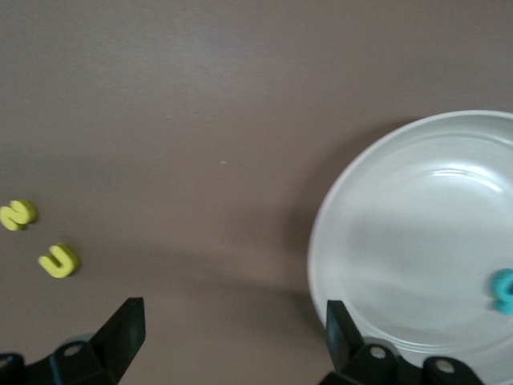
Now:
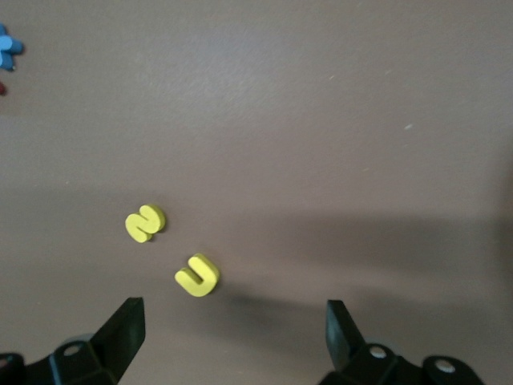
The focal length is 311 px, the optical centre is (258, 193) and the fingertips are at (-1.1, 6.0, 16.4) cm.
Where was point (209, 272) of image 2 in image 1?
[67, 259]
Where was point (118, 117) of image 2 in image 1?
out of view
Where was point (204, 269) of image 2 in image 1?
[64, 256]
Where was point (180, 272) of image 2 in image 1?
[43, 257]
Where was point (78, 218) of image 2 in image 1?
out of view
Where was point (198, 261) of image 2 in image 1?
[58, 249]
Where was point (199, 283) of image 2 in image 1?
[59, 267]
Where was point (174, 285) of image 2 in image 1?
[37, 267]
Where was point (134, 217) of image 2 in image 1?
[6, 209]
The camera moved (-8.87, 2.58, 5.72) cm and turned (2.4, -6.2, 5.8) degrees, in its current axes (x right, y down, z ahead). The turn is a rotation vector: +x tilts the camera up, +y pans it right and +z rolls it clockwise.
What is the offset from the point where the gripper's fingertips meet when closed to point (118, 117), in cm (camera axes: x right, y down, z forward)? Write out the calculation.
In image 1: out of view, so can't triangulate
Estimated depth ≈ 20.6 cm
Right of the camera = (x - centre x) * depth / focal length = (118 - 258) * 20.6 / 311 = -9.3 cm
Down from the camera = (y - centre y) * depth / focal length = (117 - 193) * 20.6 / 311 = -5.0 cm
Offset = (right, down, depth) - fingertips = (-9.3, -5.0, 20.6) - (-1.1, 6.0, 16.4) = (-8.2, -11.0, 4.2) cm
Is that point where the fingertips would close? no
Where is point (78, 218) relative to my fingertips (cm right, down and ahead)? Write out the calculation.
In image 1: out of view, so can't triangulate
Estimated depth ≈ 22.0 cm
Right of the camera = (x - centre x) * depth / focal length = (78 - 258) * 22.0 / 311 = -12.7 cm
Down from the camera = (y - centre y) * depth / focal length = (218 - 193) * 22.0 / 311 = 1.8 cm
Offset = (right, down, depth) - fingertips = (-12.7, 1.8, 22.0) - (-1.1, 6.0, 16.4) = (-11.6, -4.2, 5.6) cm
Is that point where the fingertips would close? no
